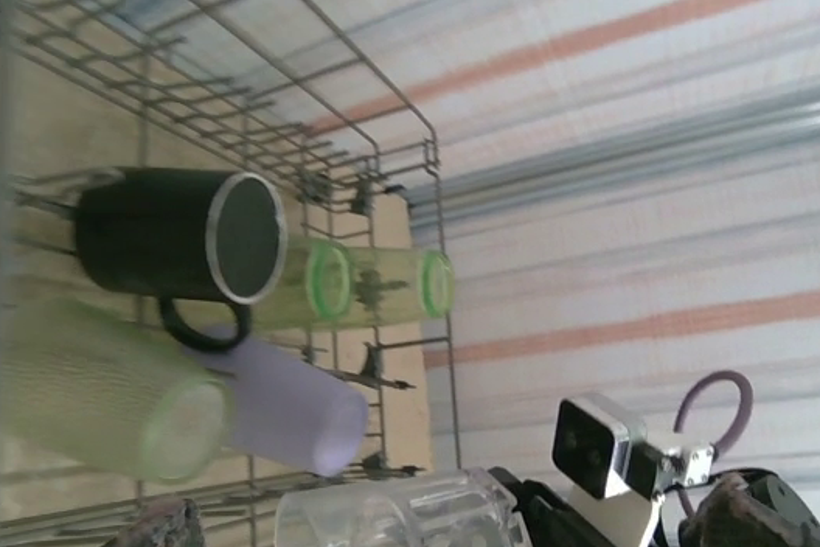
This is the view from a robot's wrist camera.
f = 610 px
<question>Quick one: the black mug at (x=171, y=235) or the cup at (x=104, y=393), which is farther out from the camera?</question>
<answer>I think the black mug.</answer>
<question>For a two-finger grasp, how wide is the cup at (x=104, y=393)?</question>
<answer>Approximately 0.069 m.</answer>
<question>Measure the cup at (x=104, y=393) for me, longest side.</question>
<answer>0.115 m.</answer>
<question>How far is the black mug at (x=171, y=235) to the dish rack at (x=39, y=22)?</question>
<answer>It comes to 0.216 m.</answer>
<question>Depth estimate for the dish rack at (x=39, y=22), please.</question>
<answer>Roughly 0.412 m from the viewpoint.</answer>
